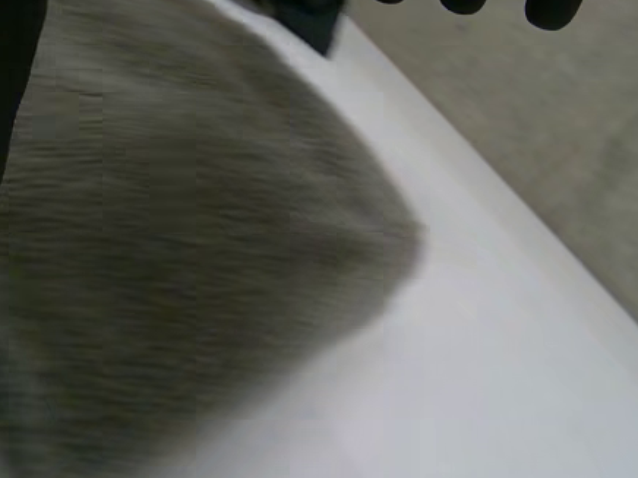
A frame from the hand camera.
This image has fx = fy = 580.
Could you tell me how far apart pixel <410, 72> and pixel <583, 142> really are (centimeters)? Around 24.5 centimeters.
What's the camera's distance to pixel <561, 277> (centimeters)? Around 56.6 centimeters.
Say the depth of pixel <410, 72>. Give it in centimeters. Looks like 79.2 centimeters.
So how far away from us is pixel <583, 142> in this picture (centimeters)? 66.9 centimeters, roughly.
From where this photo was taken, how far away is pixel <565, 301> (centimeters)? 51.4 centimeters, roughly.
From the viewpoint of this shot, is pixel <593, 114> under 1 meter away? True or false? True
